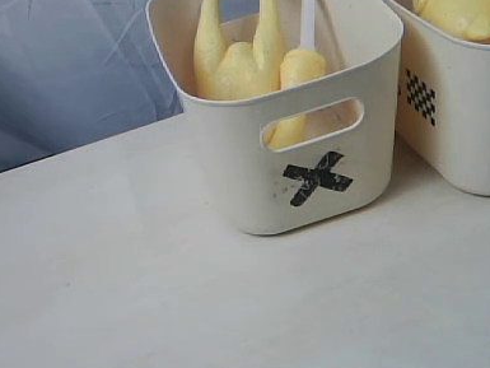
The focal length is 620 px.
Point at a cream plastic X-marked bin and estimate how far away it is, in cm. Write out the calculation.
Position in the image: (266, 190)
Opposite edges: (186, 112), (395, 112)
Span in the image = 395 − 186 = 209 px
Real span ≈ 16.2 cm
Distance from the camera = focal length × real span / span in the image = 620 × 16.2 / 209 = 48.1 cm
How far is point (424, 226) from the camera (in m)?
0.522
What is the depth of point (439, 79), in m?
0.484
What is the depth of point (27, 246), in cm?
59.8
